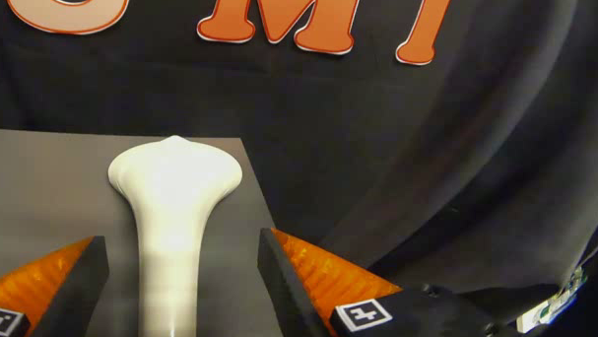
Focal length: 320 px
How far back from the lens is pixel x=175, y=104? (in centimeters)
69.5 cm
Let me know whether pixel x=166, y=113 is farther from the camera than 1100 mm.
no
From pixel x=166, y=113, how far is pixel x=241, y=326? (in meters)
0.652 m
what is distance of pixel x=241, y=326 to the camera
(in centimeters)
19.2 cm
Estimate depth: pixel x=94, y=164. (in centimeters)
24.2 cm
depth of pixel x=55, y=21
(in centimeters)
44.7 cm
